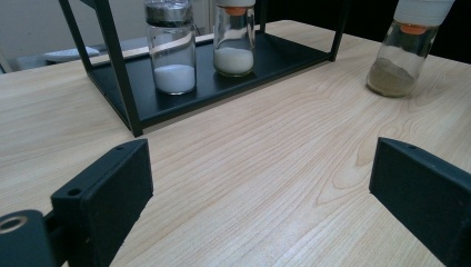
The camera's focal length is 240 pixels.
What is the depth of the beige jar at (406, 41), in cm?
33.6
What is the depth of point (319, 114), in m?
0.34
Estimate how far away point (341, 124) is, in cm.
32.5
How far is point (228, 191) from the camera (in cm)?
22.6
